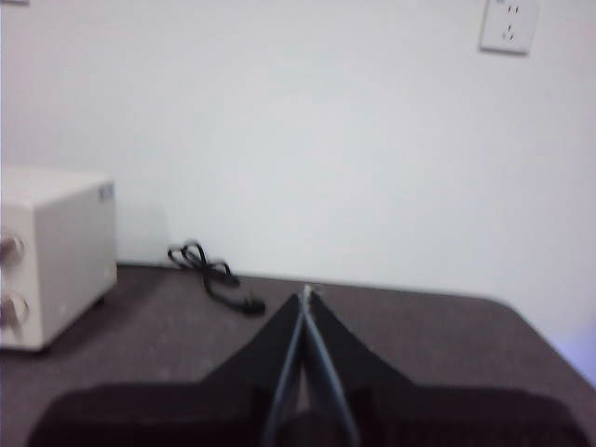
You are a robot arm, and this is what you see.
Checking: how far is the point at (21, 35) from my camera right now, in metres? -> 0.703 metres from the camera.
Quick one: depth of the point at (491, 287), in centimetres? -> Looks like 83.4 centimetres.
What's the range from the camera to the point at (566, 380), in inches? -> Somewhere near 23.0 inches.
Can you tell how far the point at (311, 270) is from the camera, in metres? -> Approximately 0.826 metres.
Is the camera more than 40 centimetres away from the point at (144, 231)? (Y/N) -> Y.
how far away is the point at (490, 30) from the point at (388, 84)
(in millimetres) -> 184 millimetres
